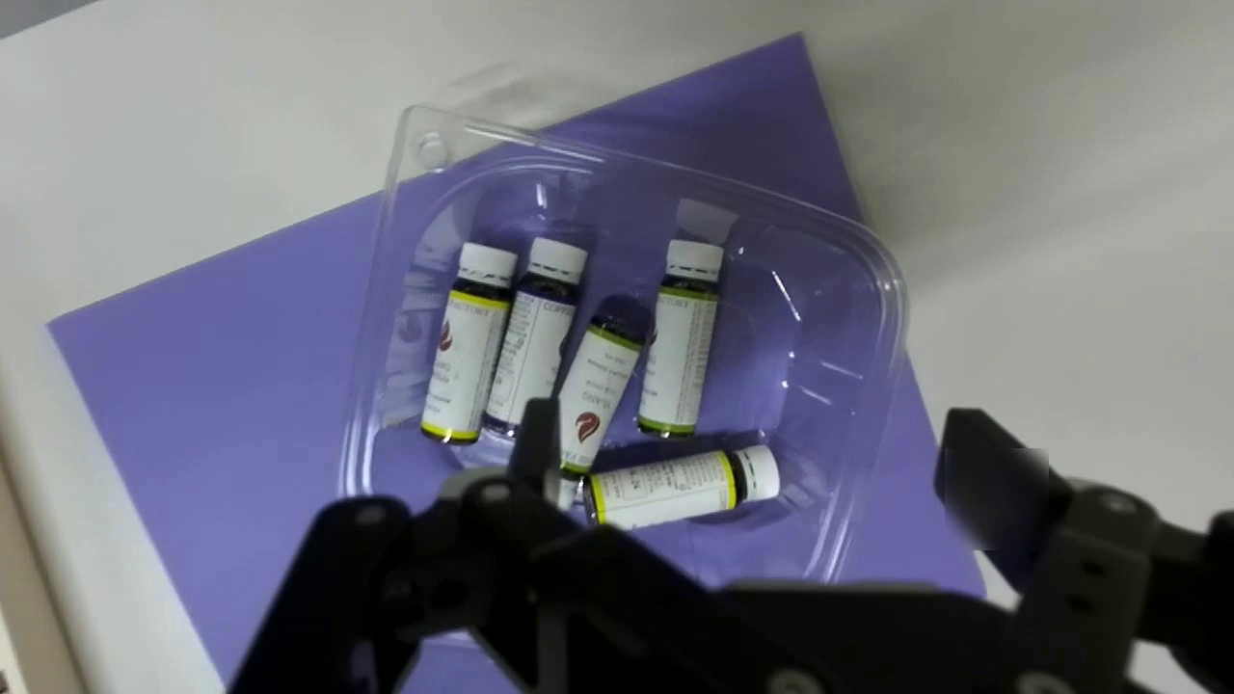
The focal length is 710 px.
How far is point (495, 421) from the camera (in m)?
0.28
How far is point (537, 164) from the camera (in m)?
0.29
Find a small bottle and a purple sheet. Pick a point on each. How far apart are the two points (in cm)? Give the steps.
Small bottle: pixel (661, 493), depth ~ 28.1 cm
Purple sheet: pixel (207, 355), depth ~ 29.3 cm
Difference in the image plane ~ 19.5 cm
Depth difference = 29.3 - 28.1 = 1.2 cm
Total distance = sqrt(difference in the image plane**2 + depth difference**2) = sqrt(19.5**2 + 1.2**2) = 19.5 cm
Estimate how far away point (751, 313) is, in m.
0.30
